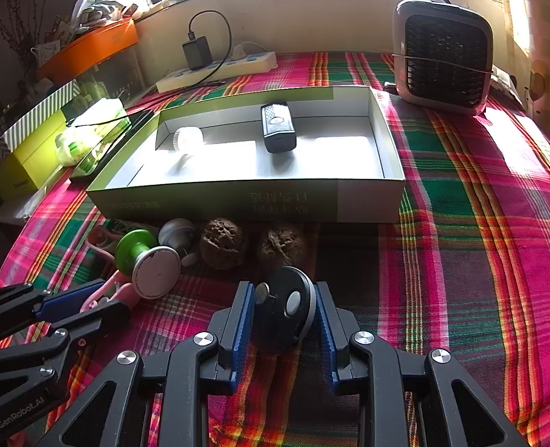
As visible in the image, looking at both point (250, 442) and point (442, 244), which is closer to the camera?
point (250, 442)

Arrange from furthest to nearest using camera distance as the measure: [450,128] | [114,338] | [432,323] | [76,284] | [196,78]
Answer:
[196,78] → [450,128] → [76,284] → [114,338] → [432,323]

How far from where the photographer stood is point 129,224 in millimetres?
178

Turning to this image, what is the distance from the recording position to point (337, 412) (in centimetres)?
9.0

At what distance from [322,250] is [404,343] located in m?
0.07

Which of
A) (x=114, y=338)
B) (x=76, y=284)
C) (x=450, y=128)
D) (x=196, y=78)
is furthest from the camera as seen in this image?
(x=196, y=78)

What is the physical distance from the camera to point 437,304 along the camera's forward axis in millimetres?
113

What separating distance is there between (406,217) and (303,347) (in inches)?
4.09

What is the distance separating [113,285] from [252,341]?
0.10m

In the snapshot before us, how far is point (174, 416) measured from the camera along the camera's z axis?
1.81 inches

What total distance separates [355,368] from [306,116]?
242mm

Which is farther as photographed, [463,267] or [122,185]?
[122,185]

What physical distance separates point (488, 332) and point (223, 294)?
152 millimetres

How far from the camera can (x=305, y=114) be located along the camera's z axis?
25.0 centimetres

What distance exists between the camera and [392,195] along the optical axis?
0.13 meters

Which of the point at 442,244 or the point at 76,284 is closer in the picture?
the point at 442,244

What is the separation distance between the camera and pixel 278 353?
10.5 cm

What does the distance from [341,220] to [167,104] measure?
0.39 meters

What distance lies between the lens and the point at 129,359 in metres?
0.06

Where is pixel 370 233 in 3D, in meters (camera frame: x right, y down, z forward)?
(0.059, 0.006, 0.151)

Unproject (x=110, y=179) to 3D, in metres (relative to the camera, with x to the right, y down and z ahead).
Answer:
(-0.156, -0.042, 0.205)

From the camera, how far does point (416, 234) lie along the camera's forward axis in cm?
14.3

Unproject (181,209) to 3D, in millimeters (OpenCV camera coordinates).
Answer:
(-66, -10, 173)
